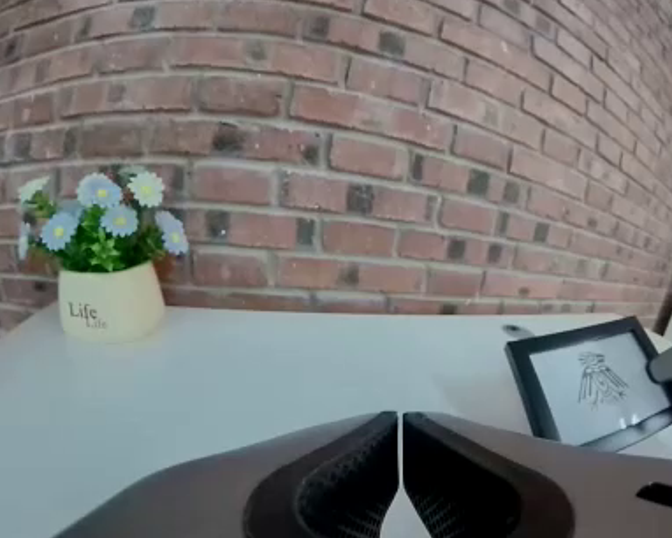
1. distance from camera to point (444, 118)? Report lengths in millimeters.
Estimated at 350 mm.
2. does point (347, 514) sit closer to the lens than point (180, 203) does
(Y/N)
Y
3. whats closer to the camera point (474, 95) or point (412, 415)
Looks like point (412, 415).
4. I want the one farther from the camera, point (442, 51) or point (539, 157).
Looks like point (539, 157).
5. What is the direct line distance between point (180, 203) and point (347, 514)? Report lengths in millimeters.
Around 389 mm.
